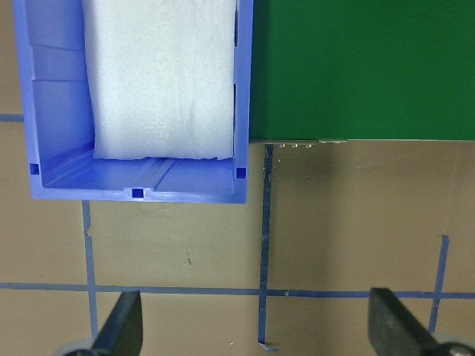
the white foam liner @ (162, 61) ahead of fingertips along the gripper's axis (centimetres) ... 28
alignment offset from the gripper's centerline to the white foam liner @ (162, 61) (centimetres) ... left by 8 / up by 14
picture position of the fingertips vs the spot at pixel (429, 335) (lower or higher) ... higher
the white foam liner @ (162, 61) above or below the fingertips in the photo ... above
